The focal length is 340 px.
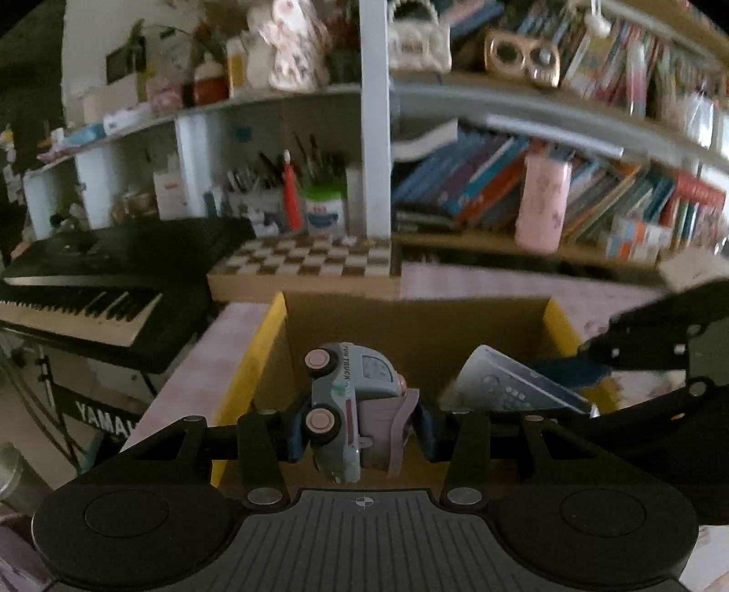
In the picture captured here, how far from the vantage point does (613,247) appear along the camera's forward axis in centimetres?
53.3

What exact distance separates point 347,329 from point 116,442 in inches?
37.16

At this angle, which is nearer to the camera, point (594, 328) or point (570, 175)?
point (594, 328)

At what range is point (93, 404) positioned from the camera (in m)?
0.738

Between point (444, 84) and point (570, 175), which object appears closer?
point (444, 84)

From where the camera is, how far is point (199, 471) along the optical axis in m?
0.069

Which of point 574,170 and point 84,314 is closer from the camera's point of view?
point 84,314

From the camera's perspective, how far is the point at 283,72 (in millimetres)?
402

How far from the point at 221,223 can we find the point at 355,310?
459 mm

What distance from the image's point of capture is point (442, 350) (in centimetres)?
29.1

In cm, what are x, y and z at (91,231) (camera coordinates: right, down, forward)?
(-72.4, -21.7, 66.0)

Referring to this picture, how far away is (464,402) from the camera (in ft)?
0.533

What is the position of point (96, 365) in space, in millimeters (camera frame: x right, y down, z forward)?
(-1067, 203, 1024)

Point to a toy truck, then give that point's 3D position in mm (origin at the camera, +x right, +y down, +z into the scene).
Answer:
[351,405], at (-6, 34, 124)

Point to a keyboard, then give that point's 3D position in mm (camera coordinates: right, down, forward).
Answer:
(91,291), at (-523, -43, 491)

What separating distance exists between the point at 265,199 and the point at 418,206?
0.331 meters

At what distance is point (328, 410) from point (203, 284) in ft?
1.421

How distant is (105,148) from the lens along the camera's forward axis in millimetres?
669

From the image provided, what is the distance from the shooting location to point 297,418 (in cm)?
11.2
